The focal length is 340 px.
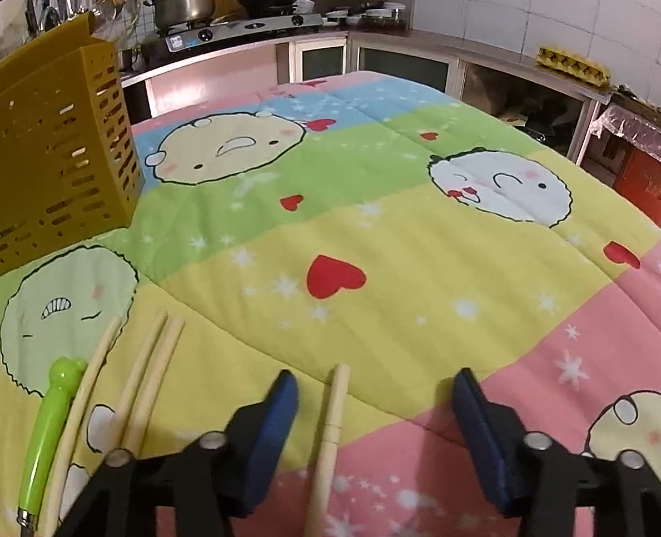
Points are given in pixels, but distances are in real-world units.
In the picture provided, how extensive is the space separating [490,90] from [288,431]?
4.722ft

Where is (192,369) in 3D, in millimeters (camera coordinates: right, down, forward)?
(-58, 41, 130)

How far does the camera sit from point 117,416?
112 mm

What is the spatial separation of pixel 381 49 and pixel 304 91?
1135mm

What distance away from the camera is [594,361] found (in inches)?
4.44

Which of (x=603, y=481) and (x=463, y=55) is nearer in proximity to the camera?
(x=603, y=481)

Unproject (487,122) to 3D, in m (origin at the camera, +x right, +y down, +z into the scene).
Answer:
(0.141, -0.138, 0.273)

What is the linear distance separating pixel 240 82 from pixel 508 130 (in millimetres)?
1176

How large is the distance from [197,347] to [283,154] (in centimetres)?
16.3

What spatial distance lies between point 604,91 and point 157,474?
4.740 ft

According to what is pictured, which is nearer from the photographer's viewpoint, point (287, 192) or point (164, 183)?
point (287, 192)

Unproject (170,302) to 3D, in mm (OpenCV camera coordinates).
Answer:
(-80, 16, 156)

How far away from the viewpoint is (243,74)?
1.132 m

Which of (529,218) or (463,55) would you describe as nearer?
(529,218)

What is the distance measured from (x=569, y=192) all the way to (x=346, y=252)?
163 millimetres

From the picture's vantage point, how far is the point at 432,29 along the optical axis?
1506 mm

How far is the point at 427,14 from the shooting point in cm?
146.5

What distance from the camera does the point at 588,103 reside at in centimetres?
76.9

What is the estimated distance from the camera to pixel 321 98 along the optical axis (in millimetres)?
349

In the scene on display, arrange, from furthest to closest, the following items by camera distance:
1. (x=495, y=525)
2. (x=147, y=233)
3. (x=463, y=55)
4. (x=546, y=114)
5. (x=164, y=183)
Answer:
(x=546, y=114) > (x=463, y=55) > (x=164, y=183) > (x=147, y=233) > (x=495, y=525)

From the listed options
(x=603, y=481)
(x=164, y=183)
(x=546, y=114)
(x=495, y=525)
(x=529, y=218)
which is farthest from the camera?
(x=546, y=114)

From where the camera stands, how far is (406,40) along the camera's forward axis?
111.7 cm

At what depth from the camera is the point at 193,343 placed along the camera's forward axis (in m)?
0.139
